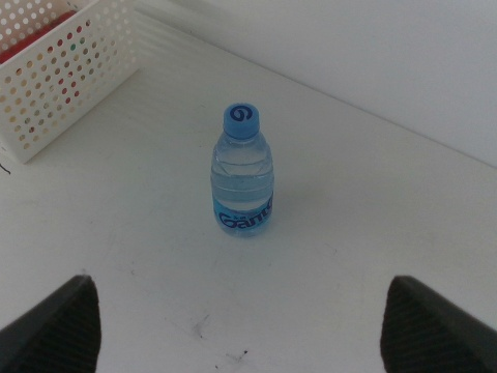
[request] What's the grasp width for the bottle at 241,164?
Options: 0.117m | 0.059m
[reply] 0.059m
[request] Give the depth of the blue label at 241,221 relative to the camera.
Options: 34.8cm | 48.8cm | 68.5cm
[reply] 48.8cm
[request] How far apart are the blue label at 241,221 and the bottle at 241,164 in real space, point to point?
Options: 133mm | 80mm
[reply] 80mm
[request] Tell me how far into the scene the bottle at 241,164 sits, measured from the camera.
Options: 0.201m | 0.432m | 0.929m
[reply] 0.432m
